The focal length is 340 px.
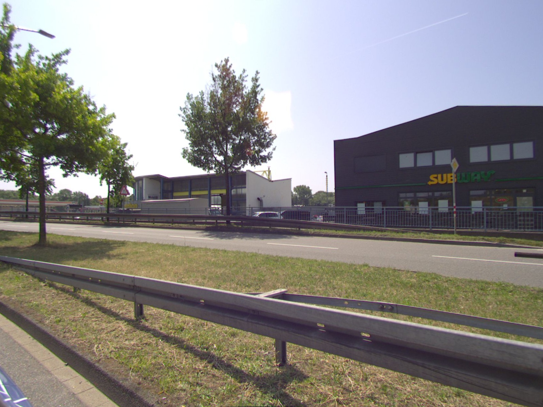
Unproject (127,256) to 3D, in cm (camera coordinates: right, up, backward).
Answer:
(-403, -145, -935)

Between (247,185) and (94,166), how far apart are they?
24723 millimetres

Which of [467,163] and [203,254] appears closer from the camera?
[203,254]

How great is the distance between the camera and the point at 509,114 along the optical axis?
22102mm

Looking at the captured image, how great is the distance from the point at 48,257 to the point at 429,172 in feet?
76.8

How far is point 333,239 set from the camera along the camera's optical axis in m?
14.6

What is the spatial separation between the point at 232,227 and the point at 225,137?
5266mm

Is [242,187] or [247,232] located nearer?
[247,232]

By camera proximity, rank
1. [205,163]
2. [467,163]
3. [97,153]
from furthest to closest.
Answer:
[467,163] → [205,163] → [97,153]

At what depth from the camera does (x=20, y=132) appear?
12.5 meters

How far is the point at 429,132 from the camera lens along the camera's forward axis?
2448 cm

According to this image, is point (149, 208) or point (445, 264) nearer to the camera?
point (445, 264)

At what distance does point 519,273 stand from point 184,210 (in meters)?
23.0

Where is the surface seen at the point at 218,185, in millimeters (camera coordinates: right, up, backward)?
(-6335, 2065, -39813)

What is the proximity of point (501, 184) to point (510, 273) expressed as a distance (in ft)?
59.9

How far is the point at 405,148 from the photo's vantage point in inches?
996

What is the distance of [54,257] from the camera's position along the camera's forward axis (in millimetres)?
9232

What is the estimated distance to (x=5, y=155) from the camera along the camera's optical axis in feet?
38.5

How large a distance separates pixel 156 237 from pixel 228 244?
4.97 m

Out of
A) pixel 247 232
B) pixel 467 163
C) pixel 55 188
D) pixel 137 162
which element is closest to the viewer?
pixel 247 232

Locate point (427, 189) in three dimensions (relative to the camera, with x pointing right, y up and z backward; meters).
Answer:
(11.07, 0.95, -24.47)

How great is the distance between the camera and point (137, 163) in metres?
28.7

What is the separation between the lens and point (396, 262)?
8.63 m
